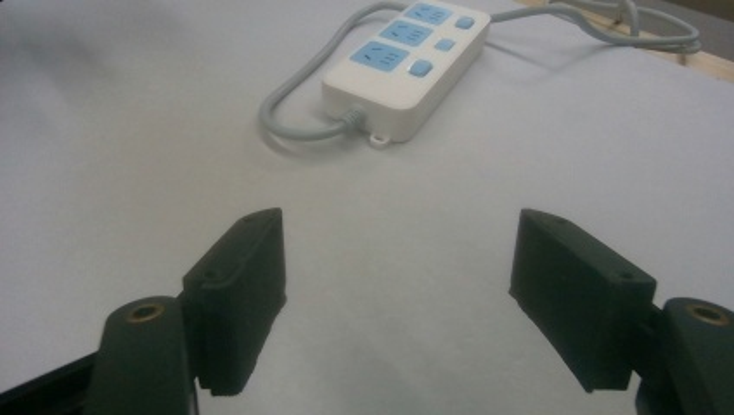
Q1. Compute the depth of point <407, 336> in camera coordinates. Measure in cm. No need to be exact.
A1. 17 cm.

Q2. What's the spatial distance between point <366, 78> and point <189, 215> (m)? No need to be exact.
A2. 0.14 m.

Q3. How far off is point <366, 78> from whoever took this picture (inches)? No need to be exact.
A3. 10 in.

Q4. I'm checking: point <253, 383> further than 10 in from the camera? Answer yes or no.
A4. No.

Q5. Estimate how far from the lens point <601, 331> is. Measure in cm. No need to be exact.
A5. 7 cm.

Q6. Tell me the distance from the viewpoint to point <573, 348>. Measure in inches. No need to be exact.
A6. 3 in.

